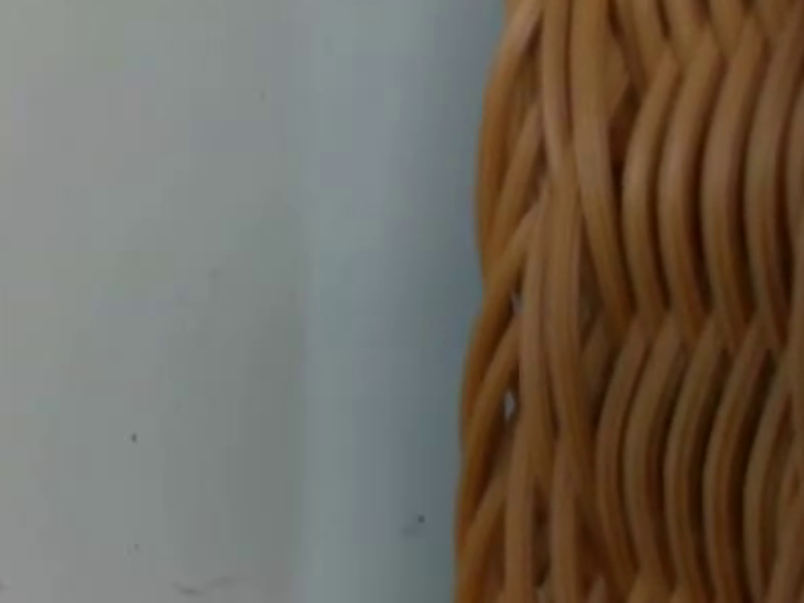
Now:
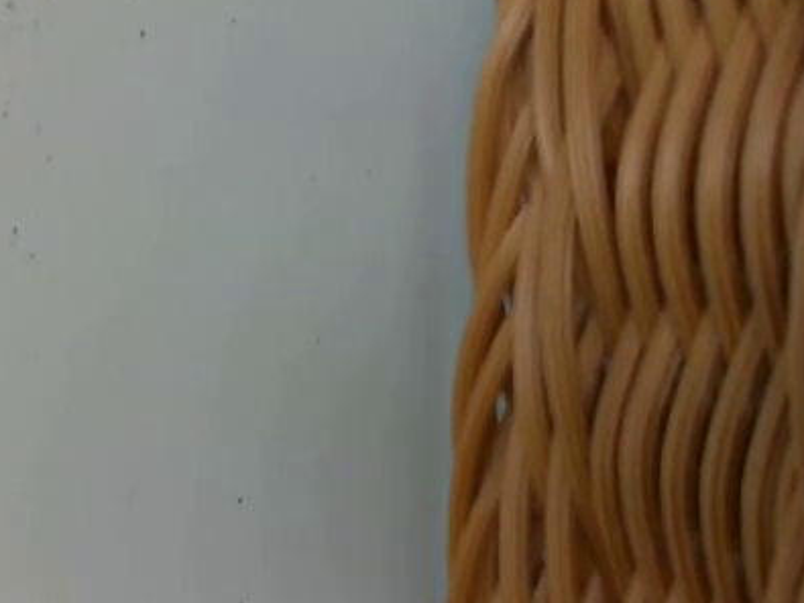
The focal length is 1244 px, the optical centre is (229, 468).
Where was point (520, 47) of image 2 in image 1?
moved
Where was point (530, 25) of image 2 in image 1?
moved
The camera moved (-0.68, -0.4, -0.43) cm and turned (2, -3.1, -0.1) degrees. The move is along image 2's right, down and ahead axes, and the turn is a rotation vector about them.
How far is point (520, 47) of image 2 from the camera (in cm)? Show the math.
Match in image 1: it moved, so can't triangulate
Depth by eye ~ 12.9 cm
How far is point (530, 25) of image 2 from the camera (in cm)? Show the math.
Match in image 1: it moved, so can't triangulate
Depth by eye ~ 12.8 cm
